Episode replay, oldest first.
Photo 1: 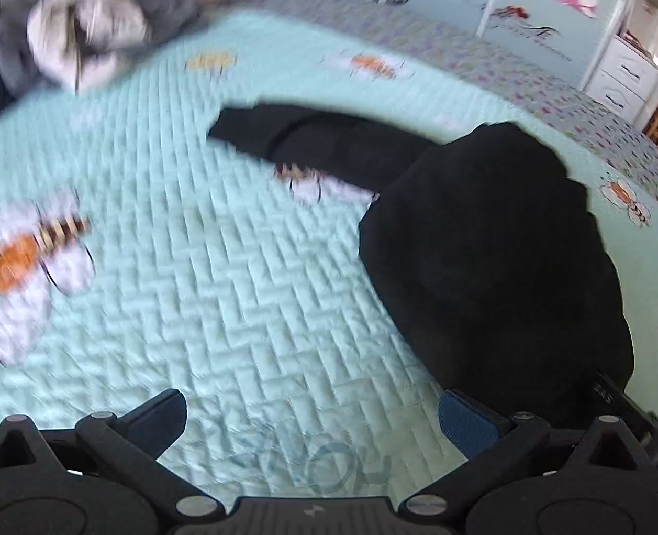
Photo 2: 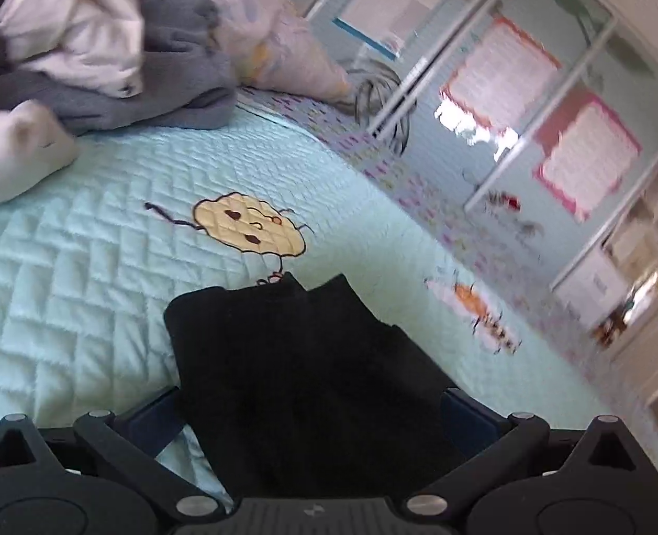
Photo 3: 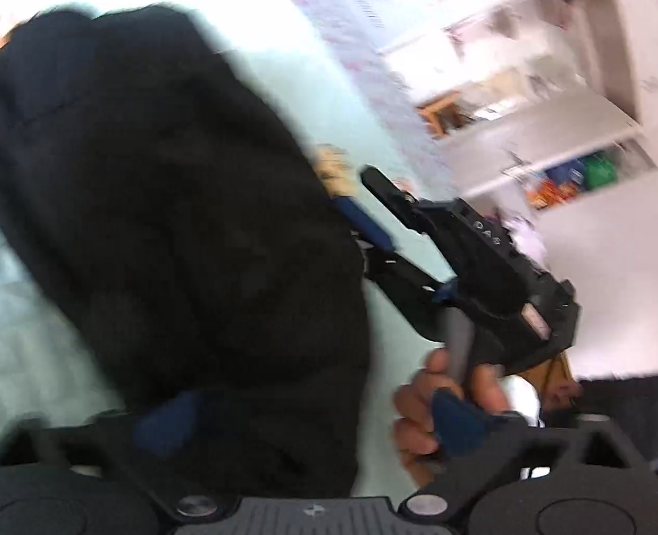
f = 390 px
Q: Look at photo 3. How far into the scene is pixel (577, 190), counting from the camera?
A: about 236.9 cm
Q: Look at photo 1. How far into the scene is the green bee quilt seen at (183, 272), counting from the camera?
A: about 29.6 cm
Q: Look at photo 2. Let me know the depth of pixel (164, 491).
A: about 5.9 cm
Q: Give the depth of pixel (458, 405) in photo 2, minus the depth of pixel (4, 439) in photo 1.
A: 5.3 cm
